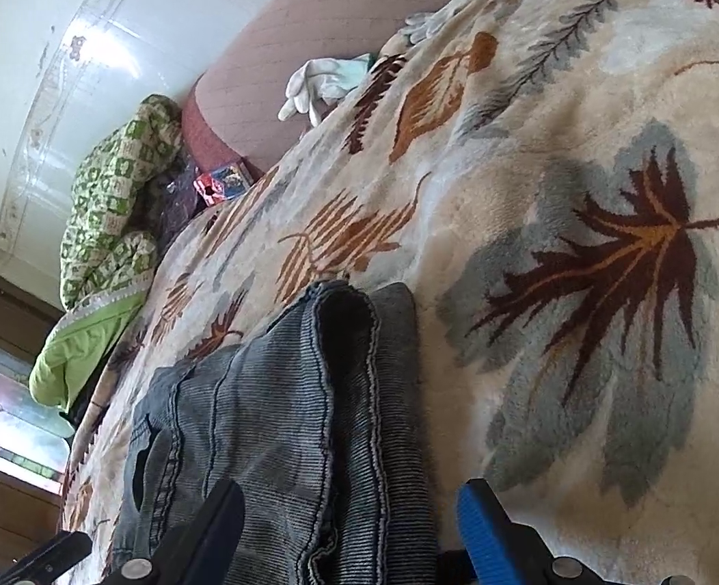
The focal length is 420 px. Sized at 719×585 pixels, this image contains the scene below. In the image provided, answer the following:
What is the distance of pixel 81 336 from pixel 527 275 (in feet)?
2.656

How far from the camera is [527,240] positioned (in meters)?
0.159

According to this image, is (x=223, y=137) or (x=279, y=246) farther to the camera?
(x=223, y=137)

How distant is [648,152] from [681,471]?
0.452ft

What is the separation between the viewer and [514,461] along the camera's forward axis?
119 mm

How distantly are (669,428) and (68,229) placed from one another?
100.1 centimetres

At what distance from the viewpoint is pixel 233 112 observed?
2.101 ft

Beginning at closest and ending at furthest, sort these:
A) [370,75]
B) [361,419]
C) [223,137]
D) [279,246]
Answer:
[361,419]
[279,246]
[370,75]
[223,137]

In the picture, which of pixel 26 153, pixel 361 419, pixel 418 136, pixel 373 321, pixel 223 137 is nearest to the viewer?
pixel 361 419

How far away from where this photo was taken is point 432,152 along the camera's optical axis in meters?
0.280

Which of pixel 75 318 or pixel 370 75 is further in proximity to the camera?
pixel 75 318

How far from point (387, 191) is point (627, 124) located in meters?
0.175

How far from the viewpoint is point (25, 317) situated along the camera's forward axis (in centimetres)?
107.3

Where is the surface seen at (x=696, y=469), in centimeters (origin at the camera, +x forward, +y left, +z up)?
(7.9, -9.2, -4.1)

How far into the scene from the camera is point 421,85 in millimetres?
376

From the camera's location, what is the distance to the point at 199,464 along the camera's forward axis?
0.581 ft

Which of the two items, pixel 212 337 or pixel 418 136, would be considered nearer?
pixel 418 136

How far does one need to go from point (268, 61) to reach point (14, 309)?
1159 millimetres

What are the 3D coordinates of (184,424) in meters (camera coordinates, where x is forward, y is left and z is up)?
(0.194, 0.090, -0.065)

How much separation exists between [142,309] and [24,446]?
70.4 cm

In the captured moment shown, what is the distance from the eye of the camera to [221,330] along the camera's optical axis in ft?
1.282

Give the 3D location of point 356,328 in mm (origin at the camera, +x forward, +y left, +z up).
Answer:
(167, 1, -14)

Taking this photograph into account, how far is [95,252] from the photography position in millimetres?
710
